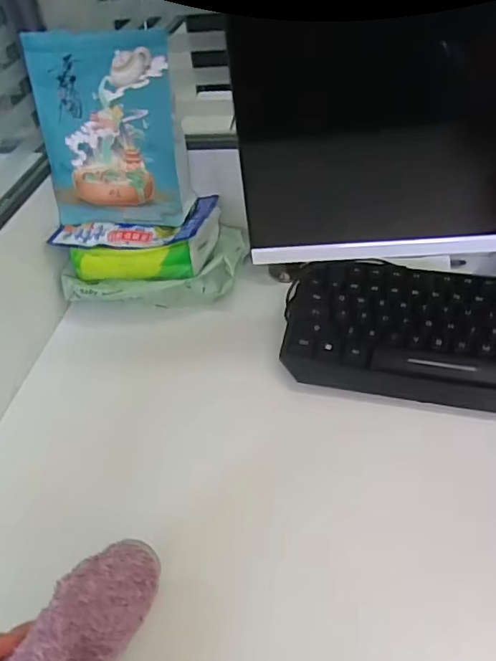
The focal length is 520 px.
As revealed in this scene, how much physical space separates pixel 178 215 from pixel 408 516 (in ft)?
1.17

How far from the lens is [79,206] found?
0.55m

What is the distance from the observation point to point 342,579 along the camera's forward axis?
434 millimetres

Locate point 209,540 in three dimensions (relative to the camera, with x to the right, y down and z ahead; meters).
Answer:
(-0.032, 0.174, 0.433)

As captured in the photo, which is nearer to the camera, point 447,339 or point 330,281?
point 447,339

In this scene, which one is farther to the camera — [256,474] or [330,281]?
[330,281]

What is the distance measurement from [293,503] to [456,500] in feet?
0.44

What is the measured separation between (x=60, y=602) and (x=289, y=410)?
23.7cm

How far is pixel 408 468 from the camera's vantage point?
17.54 inches

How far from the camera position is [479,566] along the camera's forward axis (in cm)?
40.7

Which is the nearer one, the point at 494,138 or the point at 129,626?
the point at 129,626

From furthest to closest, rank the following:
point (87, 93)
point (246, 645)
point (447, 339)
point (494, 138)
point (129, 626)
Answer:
1. point (494, 138)
2. point (87, 93)
3. point (447, 339)
4. point (246, 645)
5. point (129, 626)

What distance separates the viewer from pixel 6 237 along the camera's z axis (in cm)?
47.7

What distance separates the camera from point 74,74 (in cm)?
49.2

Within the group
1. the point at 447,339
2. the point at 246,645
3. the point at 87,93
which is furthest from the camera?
the point at 87,93

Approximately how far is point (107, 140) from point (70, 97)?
5.2cm

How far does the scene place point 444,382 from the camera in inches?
17.21

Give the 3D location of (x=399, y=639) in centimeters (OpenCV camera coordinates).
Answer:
(11.9, 24.3, 41.0)

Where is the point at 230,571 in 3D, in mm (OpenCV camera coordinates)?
(-14, 198, 428)

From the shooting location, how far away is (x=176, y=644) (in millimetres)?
398

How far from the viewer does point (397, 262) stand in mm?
542

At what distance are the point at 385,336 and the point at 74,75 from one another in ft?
1.25

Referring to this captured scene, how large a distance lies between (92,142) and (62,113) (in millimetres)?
40
